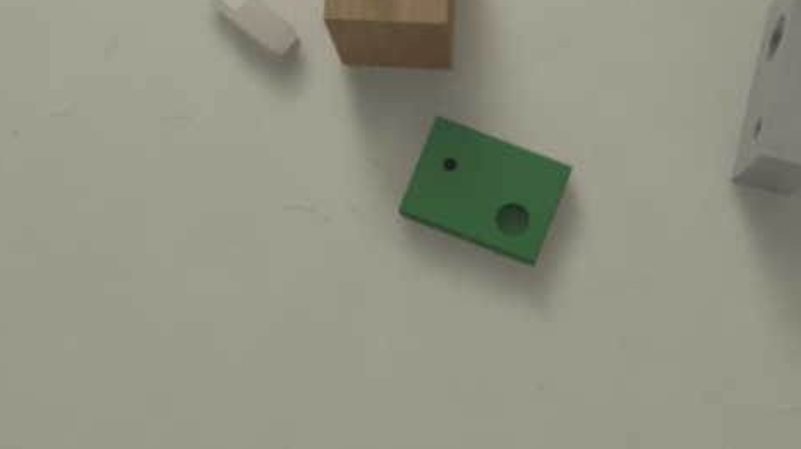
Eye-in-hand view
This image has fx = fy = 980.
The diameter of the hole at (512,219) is 1.4 cm.
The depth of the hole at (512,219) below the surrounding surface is 0.8 cm.
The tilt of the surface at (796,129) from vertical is 90 degrees.
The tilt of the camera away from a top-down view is 12 degrees.
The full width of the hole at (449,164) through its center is 0.6 cm.
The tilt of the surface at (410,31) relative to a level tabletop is 89 degrees.
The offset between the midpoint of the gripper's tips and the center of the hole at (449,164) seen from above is 11.9 cm.
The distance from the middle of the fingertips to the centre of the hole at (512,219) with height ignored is 9.7 cm.
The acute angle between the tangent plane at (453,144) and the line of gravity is 90 degrees.
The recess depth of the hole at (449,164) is 0.9 cm.
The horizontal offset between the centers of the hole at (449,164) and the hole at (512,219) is 3.6 cm.
